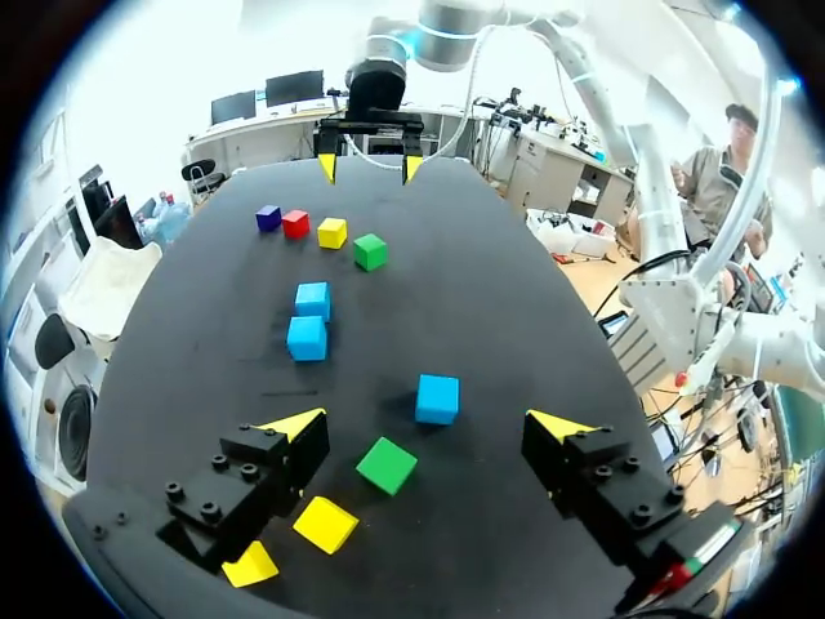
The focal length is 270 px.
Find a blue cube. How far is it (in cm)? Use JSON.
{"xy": [436, 405], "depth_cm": 19.4}
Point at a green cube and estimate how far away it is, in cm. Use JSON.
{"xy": [388, 464], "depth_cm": 16.1}
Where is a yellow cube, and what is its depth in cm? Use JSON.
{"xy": [325, 522], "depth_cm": 12.7}
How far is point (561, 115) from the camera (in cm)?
201.2
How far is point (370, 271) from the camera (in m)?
0.33
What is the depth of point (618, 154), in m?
0.46
